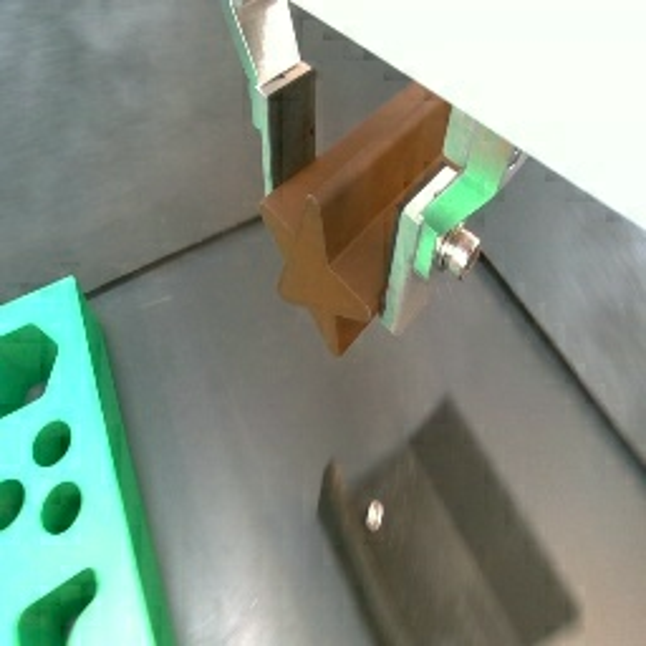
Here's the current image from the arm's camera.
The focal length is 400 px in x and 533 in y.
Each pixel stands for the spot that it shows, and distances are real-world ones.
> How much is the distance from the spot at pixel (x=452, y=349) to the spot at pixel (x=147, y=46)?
They're about 31.5cm apart.
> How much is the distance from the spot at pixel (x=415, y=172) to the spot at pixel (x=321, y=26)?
They're about 27.0cm apart.
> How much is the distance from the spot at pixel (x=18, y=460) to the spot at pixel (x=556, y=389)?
They're about 38.3cm apart.
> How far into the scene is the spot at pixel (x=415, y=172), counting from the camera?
It's about 15.9cm away.
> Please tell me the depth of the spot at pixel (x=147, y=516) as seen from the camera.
Close to 26.5cm.
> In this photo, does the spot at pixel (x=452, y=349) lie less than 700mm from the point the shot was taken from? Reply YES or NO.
YES
